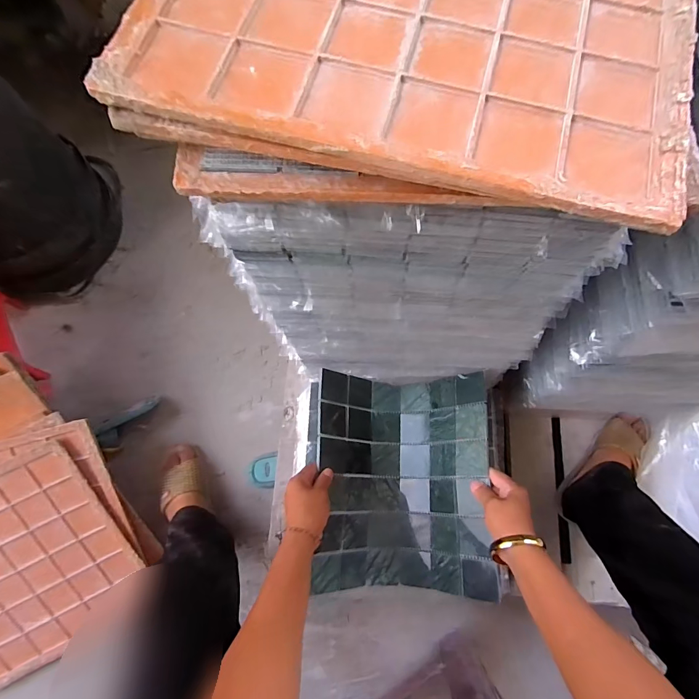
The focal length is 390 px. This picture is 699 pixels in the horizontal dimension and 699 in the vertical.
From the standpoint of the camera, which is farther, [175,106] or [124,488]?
[124,488]

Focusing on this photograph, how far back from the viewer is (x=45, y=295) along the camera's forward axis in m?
0.910

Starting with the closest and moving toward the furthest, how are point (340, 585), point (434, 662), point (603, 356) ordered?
1. point (603, 356)
2. point (340, 585)
3. point (434, 662)

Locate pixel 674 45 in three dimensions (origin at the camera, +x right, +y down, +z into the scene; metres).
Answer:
(0.198, -0.183, 0.234)

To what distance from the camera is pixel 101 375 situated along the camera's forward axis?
900 millimetres

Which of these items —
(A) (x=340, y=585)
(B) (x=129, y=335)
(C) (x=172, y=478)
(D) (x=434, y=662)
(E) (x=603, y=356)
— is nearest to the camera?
(E) (x=603, y=356)

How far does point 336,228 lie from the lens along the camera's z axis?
311mm

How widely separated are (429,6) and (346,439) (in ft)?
1.573

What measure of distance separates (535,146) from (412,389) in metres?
0.454

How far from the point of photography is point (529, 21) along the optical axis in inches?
9.93

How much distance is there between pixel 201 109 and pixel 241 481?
28.29 inches

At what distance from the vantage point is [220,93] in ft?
0.802

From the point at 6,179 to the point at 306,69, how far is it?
29.83 inches

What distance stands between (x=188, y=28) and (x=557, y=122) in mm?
232

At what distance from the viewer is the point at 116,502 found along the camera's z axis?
2.318ft

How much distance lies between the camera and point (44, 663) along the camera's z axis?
0.676 meters

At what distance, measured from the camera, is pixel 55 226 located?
2.734 ft

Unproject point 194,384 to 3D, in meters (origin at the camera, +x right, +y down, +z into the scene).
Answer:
(-0.347, 0.085, 0.901)

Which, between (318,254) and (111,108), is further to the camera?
(318,254)

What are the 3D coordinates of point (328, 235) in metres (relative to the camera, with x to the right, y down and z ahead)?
(-0.015, -0.090, 0.319)

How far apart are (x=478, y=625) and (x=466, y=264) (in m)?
0.709

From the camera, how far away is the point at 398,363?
57.7 centimetres

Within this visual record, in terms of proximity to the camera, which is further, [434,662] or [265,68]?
[434,662]
